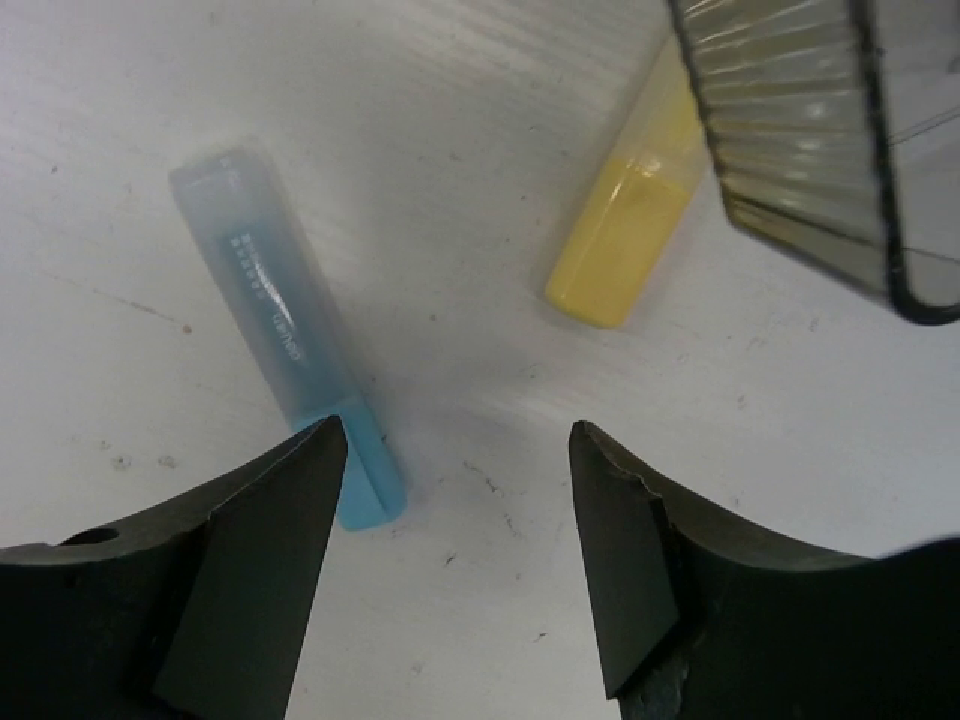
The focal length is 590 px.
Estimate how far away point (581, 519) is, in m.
0.137
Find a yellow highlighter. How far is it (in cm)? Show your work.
Position in the image: (630, 225)
Edges: (576, 319), (690, 96)
Size in the image = √((690 − 576)² + (319 − 96)²) = 250 px
True size ≈ 6.1 cm
Depth = focal length × true size ÷ size in the image = 590 × 6.1 ÷ 250 = 14.4 cm
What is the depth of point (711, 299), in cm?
17.4
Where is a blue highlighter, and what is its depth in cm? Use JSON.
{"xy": [285, 330], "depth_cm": 16.1}
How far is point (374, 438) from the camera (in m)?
0.177
